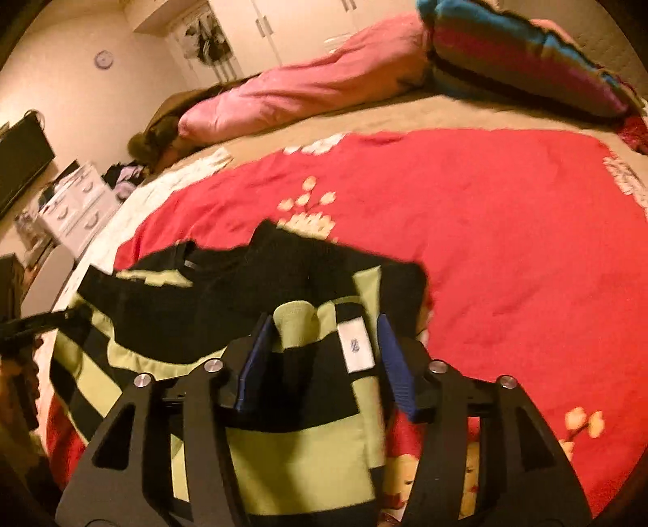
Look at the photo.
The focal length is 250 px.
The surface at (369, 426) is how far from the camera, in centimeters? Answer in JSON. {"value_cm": 8.9}
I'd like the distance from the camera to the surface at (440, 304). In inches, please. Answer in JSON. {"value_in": 5.8}
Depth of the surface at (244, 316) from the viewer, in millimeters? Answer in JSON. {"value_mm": 154}
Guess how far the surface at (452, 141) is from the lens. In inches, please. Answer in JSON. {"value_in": 10.4}
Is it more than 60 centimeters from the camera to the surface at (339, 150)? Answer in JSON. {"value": false}
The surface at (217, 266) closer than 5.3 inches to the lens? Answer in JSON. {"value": false}
